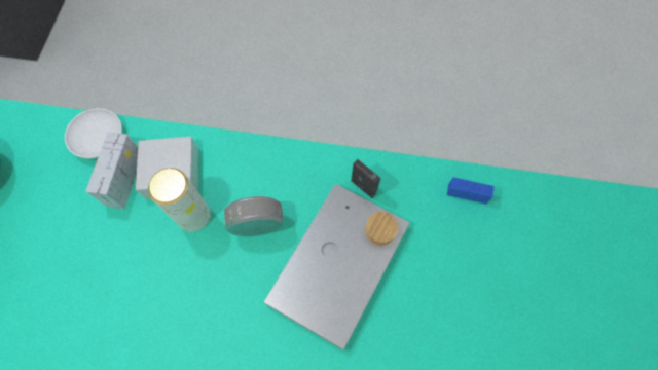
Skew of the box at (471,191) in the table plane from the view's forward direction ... 77°
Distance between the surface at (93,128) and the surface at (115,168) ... 145 mm
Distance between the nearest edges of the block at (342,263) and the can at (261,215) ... 36 mm
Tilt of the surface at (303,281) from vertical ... 90°
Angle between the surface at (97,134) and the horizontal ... 0°
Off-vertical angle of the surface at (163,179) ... 90°
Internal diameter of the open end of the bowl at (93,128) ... 87 mm
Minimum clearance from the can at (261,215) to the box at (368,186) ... 120 mm
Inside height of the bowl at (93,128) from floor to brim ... 21 mm
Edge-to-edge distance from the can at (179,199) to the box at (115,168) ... 85 mm
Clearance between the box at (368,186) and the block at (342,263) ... 13 mm
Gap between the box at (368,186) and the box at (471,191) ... 113 mm
